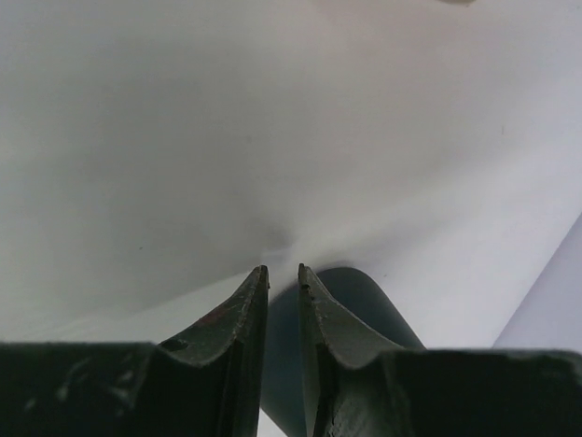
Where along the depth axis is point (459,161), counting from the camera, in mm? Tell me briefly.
Point (459,161) is at a depth of 205 mm.
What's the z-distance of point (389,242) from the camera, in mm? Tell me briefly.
In this image, the depth of point (389,242) is roughly 209 mm.
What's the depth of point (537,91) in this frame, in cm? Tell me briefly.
From where the picture was taken, point (537,91) is about 21.5 cm away.
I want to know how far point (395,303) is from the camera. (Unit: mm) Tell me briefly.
From the viewpoint of this photo, point (395,303) is 262 mm away.
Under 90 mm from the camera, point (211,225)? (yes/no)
No
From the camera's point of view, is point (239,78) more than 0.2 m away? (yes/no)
No
